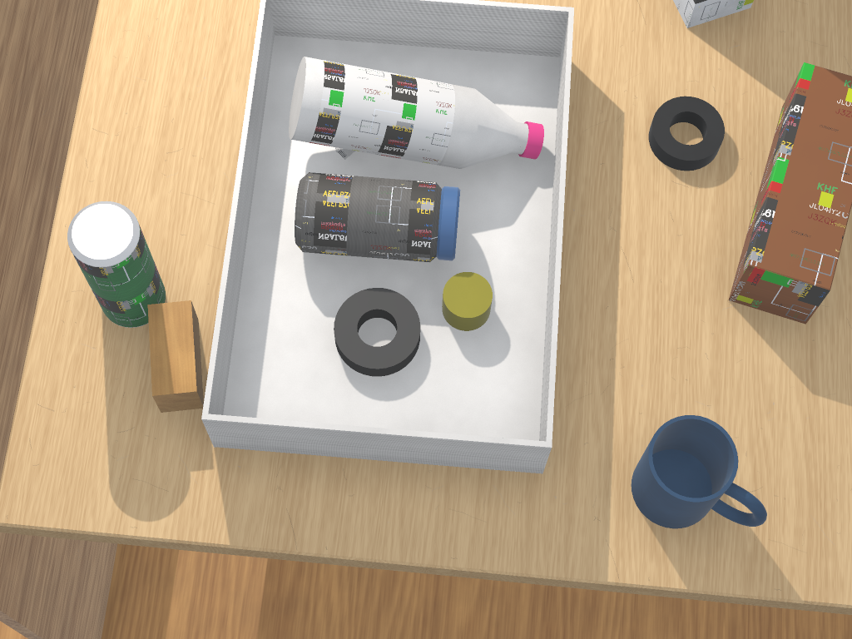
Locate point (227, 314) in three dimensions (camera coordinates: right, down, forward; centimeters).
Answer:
(-15.5, -0.4, 114.0)

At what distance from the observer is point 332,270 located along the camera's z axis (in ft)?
3.950

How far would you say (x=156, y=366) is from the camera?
1.130 m

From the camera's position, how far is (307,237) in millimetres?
1162

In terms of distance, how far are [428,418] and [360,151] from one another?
225mm

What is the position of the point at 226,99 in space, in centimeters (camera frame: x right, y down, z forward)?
(-17.2, -19.0, 126.3)

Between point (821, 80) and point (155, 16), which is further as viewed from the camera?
point (155, 16)

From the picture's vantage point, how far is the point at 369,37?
1274mm

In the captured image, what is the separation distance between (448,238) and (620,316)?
0.520ft

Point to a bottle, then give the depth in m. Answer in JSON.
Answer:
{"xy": [403, 116], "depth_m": 1.169}

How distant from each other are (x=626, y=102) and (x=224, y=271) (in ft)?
1.279

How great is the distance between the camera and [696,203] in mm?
1234

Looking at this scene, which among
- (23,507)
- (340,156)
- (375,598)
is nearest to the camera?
(23,507)

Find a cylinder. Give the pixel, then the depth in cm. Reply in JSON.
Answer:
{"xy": [467, 301], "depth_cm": 116.4}

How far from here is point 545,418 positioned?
110.6cm

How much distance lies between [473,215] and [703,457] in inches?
10.88

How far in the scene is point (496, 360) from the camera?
1.178m

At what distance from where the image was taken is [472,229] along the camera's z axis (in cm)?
121.9

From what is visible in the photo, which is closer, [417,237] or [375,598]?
[417,237]
